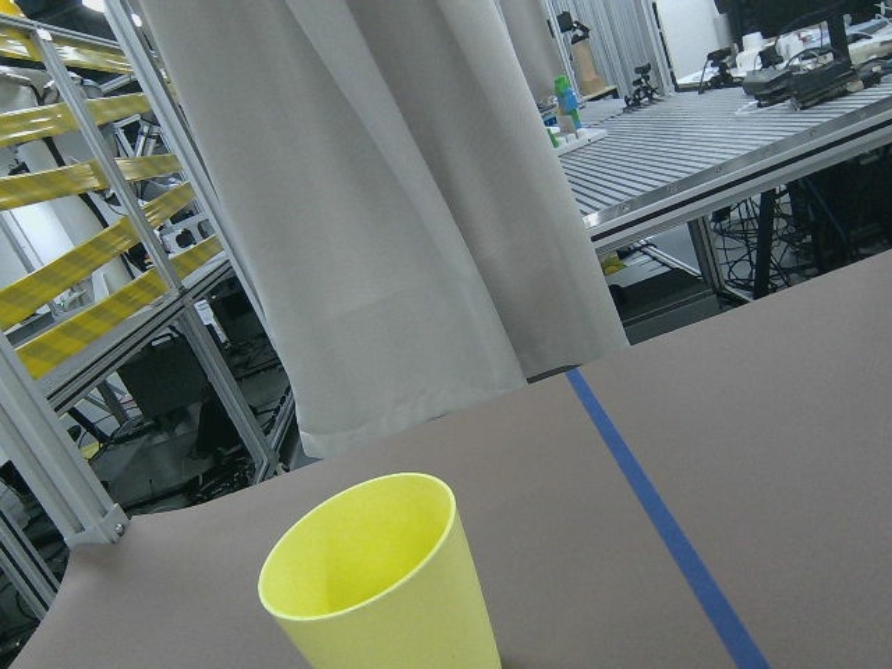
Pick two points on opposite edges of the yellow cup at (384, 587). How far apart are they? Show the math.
Actual size ≈ 7.2 cm
Edges: (273, 617), (473, 564)
Size in pixels = √((473 − 273)² + (617 − 564)²) = 207 px
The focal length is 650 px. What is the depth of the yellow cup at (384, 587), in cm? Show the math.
Distance = focal length × actual size ÷ size in pixels = 650 × 7.2 ÷ 207 = 22.6 cm
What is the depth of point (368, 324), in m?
1.051
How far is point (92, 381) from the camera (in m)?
1.558
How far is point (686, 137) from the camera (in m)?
1.350
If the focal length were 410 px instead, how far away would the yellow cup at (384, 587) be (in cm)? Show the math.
Distance = focal length × actual size ÷ size in pixels = 410 × 7.2 ÷ 207 = 14.3 cm
